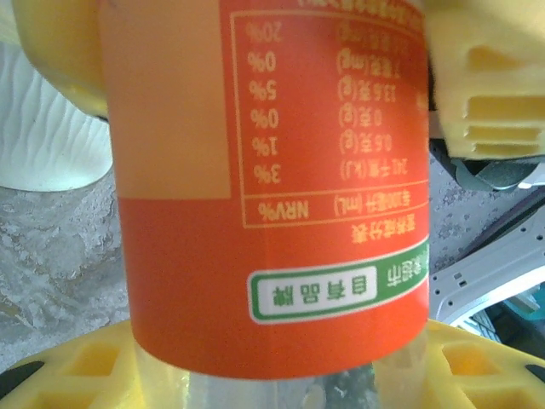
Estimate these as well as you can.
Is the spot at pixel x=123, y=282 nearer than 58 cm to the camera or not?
yes
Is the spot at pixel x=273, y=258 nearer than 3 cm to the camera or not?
no
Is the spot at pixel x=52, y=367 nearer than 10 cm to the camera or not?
yes
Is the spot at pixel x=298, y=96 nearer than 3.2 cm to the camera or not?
no
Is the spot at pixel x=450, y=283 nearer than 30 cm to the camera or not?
no
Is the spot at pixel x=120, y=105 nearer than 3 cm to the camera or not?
no
